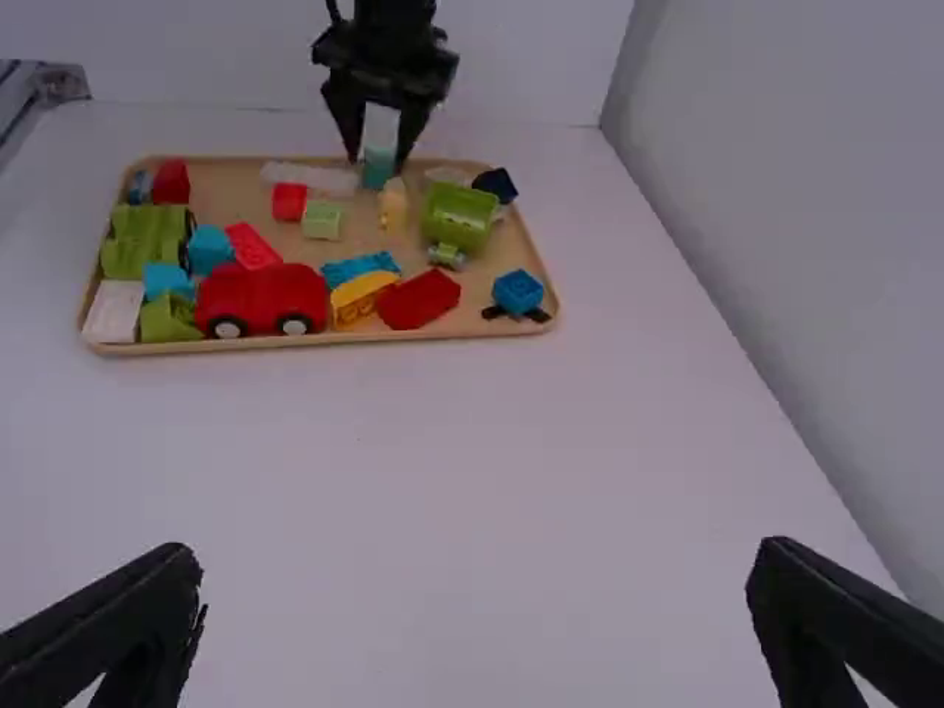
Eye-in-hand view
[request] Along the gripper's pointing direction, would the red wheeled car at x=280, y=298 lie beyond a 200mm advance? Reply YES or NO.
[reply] YES.
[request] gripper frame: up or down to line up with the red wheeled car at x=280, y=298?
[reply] Down.
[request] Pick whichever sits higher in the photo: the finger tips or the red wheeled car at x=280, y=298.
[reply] The red wheeled car at x=280, y=298.
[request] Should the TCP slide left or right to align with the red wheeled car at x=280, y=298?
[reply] left
